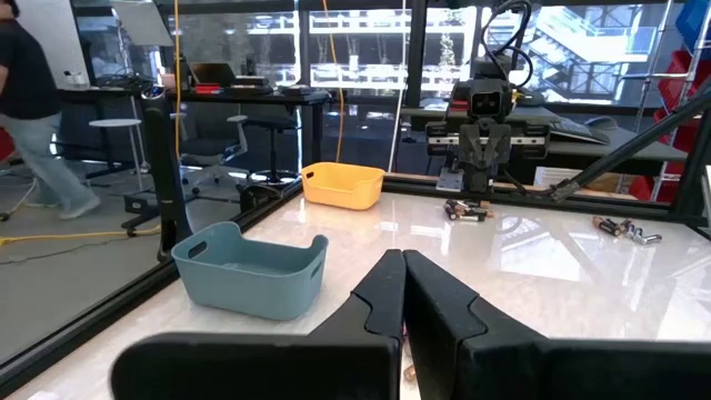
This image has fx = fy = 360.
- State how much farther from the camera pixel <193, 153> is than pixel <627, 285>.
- about 2.86 m
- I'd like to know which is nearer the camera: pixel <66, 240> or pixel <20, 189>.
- pixel <66, 240>
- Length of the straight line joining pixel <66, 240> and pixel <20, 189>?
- about 1.39 m
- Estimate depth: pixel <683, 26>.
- about 1.90 m
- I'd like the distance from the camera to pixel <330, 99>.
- about 2.29 m
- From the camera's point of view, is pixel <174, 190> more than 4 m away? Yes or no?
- no
